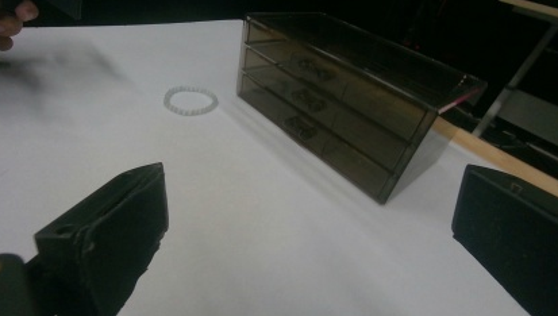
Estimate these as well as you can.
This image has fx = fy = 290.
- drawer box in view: Y.
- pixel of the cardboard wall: Not in frame.
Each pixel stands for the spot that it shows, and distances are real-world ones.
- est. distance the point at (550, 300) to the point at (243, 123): 31 cm.
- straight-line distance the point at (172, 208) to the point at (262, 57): 19 cm.
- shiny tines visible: N.
